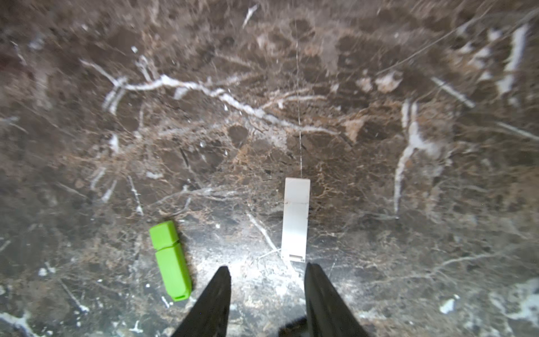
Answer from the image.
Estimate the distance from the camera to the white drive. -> 5.3 inches
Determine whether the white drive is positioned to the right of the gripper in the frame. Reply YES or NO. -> YES
